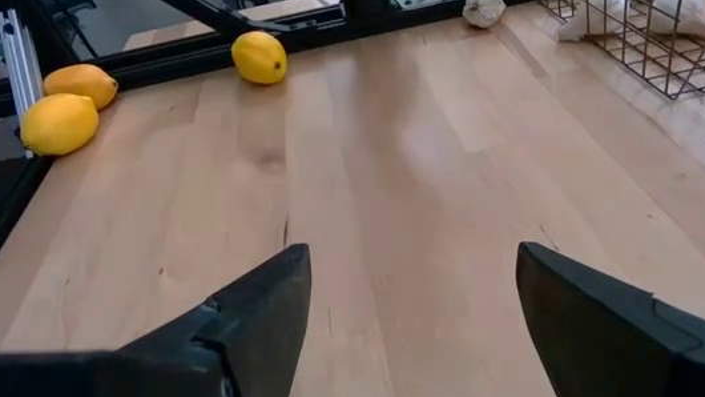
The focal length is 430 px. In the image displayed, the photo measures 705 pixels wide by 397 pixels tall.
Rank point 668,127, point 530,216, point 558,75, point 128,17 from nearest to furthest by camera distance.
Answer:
point 530,216 → point 668,127 → point 558,75 → point 128,17

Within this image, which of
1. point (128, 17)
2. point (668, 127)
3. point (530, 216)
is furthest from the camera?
point (128, 17)

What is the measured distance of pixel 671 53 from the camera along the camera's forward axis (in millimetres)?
368

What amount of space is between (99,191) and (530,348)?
1.163ft

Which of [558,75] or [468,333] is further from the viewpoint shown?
[558,75]

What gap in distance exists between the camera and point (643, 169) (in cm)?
28.5

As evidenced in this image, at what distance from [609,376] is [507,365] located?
154 mm

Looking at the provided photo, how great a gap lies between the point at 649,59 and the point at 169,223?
1.407 ft

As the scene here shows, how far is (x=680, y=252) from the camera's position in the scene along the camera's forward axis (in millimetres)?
236

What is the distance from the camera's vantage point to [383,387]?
213mm

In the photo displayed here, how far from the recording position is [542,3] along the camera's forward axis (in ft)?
1.642

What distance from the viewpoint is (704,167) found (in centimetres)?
27.7

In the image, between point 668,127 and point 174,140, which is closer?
point 668,127

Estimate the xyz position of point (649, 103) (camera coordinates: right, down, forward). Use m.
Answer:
(0.238, -0.076, 0.335)

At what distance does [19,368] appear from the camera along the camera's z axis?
37 millimetres

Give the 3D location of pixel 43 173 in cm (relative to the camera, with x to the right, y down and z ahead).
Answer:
(-29.0, -2.3, 41.5)

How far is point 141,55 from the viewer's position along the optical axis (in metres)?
0.528

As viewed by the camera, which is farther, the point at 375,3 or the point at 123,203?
the point at 375,3

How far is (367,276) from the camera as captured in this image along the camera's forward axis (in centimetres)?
26.3

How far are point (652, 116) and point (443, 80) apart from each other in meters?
0.176

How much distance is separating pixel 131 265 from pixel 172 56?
315mm

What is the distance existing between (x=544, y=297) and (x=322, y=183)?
253 mm

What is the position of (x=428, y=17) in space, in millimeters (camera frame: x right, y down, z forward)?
(91, -213, 506)
